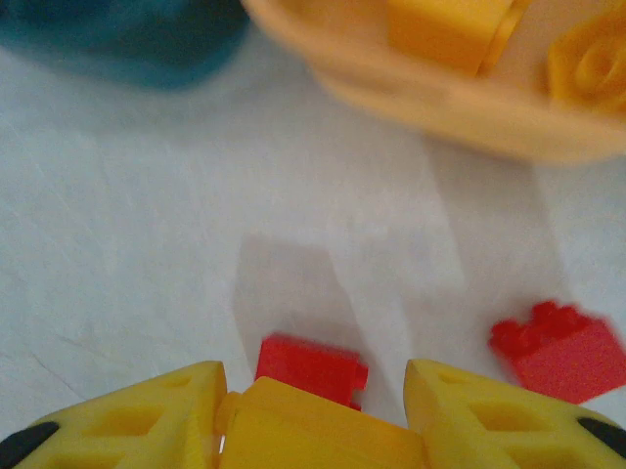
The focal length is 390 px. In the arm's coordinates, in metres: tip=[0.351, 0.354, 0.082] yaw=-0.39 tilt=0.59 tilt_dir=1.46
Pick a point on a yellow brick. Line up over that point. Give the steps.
Yellow brick: at (323, 435)
Where the gripper would land: (314, 380)
Offset right in the picture: about 0.005 m
Offset up in the picture: about -0.006 m
Picture right, in the arm's axes = (cos(yaw), sin(yaw)) = (cos(-0.39), sin(-0.39)) = (0.925, -0.380)
Picture up, in the arm's axes = (-sin(yaw), cos(yaw)) = (0.380, 0.925)
Move = offset right * picture right + offset up * picture up = 0.005 * (0.925, -0.380) + (-0.006) * (0.380, 0.925) = (0.002, -0.007) m
Goal = tip + move = (0.351, 0.354) + (0.002, -0.007) = (0.353, 0.347) m
Length of the move = sqrt(0.002^2 + (-0.007)^2) = 0.007 m
Lined up to begin with (within 0.02 m)? 0.007 < 0.02, so yes
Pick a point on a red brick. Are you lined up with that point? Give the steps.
Red brick: at (311, 366)
Where the gripper would land: (314, 380)
Offset right in the picture: about -0.011 m
Offset up in the picture: about -0.009 m (measured parallel to the ground, though from here the point appears above the landing spot)
Picture right, in the arm's axes = (cos(yaw), sin(yaw)) = (cos(-0.39), sin(-0.39)) = (0.925, -0.380)
Picture up, in the arm's axes = (-sin(yaw), cos(yaw)) = (0.380, 0.925)
Move = offset right * picture right + offset up * picture up = -0.011 * (0.925, -0.380) + (-0.009) * (0.380, 0.925) = (-0.014, -0.004) m
Goal = tip + move = (0.351, 0.354) + (-0.014, -0.004) = (0.337, 0.350) m
Length of the move = sqrt((-0.014)^2 + (-0.004)^2) = 0.015 m
Lined up (within 0.02 m)? 0.015 < 0.02, so yes
